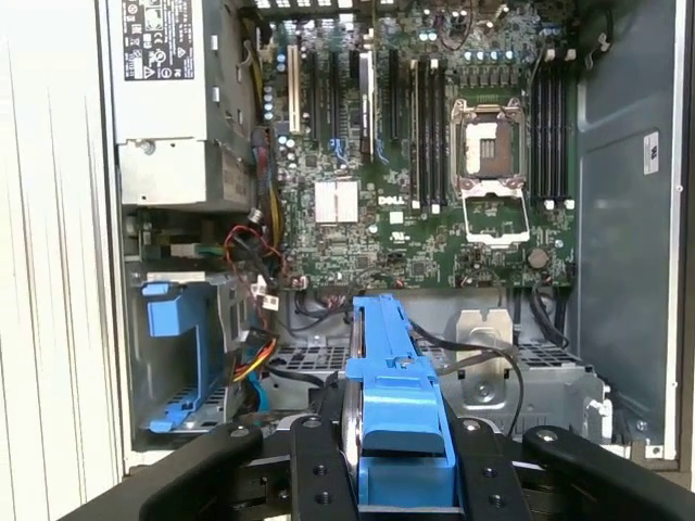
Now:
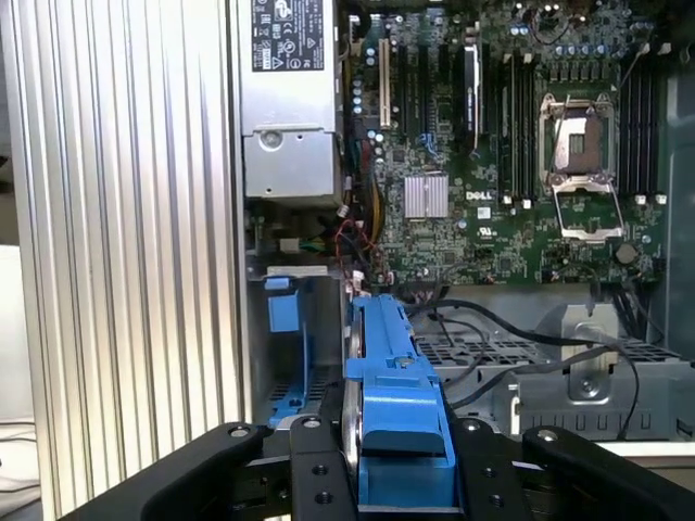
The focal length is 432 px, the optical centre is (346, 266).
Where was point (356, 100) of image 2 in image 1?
[267, 106]
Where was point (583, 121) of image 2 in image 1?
[494, 125]
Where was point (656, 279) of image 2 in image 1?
[569, 283]
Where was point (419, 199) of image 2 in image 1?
[330, 204]
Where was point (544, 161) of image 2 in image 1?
[456, 165]
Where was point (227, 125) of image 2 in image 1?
[102, 133]
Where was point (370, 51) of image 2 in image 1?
[281, 57]
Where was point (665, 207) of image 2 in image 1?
[575, 212]
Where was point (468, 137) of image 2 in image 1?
[365, 143]
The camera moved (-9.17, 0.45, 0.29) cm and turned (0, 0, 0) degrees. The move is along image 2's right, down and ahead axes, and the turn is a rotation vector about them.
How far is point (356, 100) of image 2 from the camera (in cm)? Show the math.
Match in image 1: (267, 106)
Lens distortion: small
With the camera's turn undone = (267, 106) rotated by (0, 0, 0) degrees = (267, 106)
Shift in x = 267 − 356 = -89 px
Pixels from centre = 267 − 346 = -79 px
Depth = (focal length × move right − pixels from centre × move ahead) / shift = (432 × (-9.17) − (-79) × 0.29) / (-89) = (-3961.44 − (-22.91)) / (-89) = -3938.53 / (-89) = 44.3 cm
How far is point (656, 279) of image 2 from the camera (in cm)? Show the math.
Match in image 1: (569, 283)
Lens distortion: small
With the camera's turn undone = (569, 283) rotated by (0, 0, 0) degrees = (569, 283)
Shift in x = 569 − 656 = -87 px
Pixels from centre = 569 − 346 = 223 px
Depth = (focal length × move right − pixels from centre × move ahead) / shift = (432 × (-9.17) − 223 × 0.29) / (-87) = (-3961.44 − 64.67) / (-87) = -4026.11 / (-87) = 46.3 cm
